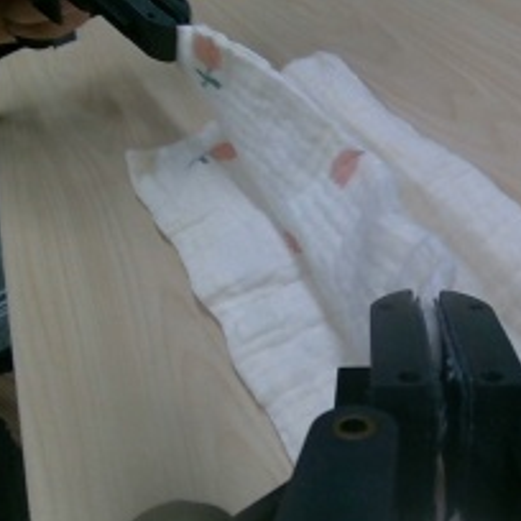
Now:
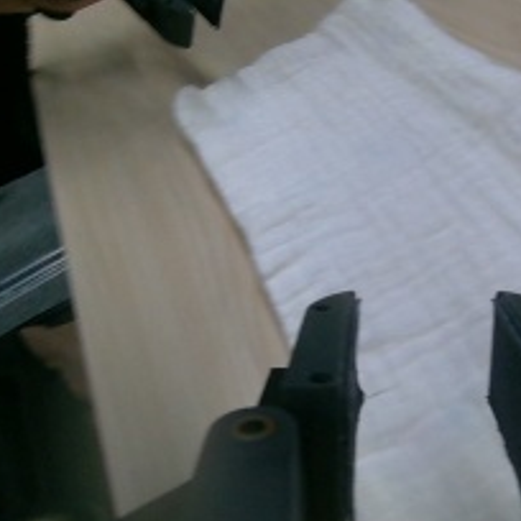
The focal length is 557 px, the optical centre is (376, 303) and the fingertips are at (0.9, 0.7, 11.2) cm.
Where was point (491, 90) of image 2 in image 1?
[413, 162]
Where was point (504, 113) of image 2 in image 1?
[423, 185]
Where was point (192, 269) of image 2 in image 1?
[129, 327]
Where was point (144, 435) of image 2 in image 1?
[67, 498]
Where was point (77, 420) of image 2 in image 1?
[13, 477]
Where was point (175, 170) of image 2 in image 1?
[121, 225]
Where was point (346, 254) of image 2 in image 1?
[278, 316]
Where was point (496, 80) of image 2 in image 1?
[418, 153]
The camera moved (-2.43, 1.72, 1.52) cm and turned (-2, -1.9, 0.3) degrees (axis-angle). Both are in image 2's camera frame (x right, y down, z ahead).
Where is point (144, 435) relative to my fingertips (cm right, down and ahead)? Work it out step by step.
Same point in image 1: (67, 498)
Lens distortion: small
Corrected for the turn = (67, 498) rotated by (2, 1.9, -0.3) degrees = (95, 475)
Parallax in x = 95 - 144 = -49 px
Pixels from centre = 95 - 376 = -281 px
Depth = (focal length · move right - pixels from centre · move ahead) / parallax = (557 · (-2.43) - (-281) · 1.52) / (-49) = (-1353.51 - (-427.12)) / (-49) = -926.39 / (-49) = 18.9 cm
Right of the camera = (x - centre x) · depth / focal length = (144 - 376) · 18.9 / 557 = -7.9 cm
Down from the camera = (y - centre y) · depth / focal length = (435 - 303) · 18.9 / 557 = 4.5 cm
From the fingertips = (right, down, depth) - fingertips = (-7.9, 4.5, 18.9) - (0.9, 0.7, 11.2) = (-8.8, 3.8, 7.7) cm
Between the fingers? no
